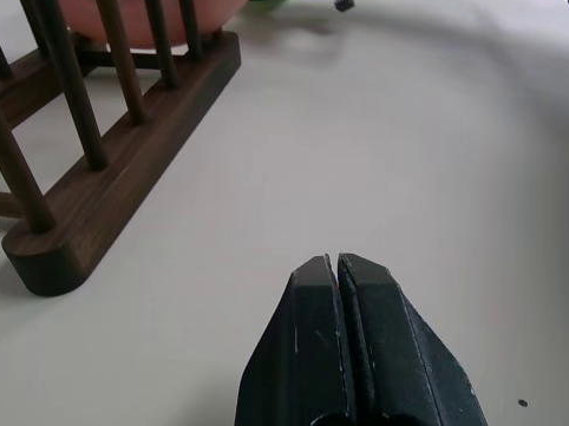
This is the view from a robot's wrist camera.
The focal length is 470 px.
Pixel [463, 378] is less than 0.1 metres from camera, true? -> yep
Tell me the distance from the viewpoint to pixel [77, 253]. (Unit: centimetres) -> 16.1
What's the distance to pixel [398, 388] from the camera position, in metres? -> 0.059
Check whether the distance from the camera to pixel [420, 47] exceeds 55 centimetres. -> nope
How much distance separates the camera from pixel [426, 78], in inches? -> 11.4
